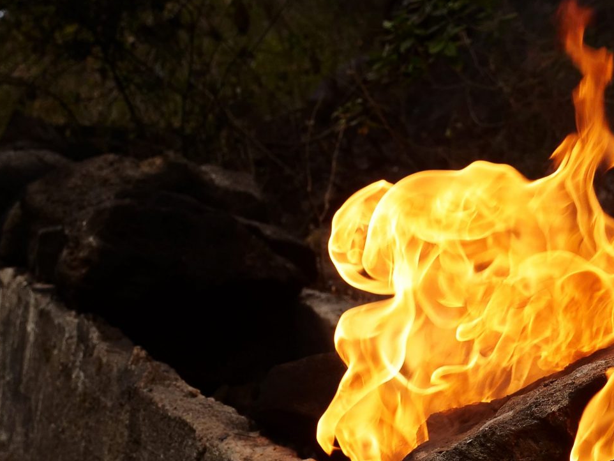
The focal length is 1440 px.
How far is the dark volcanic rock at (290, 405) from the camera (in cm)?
382.2
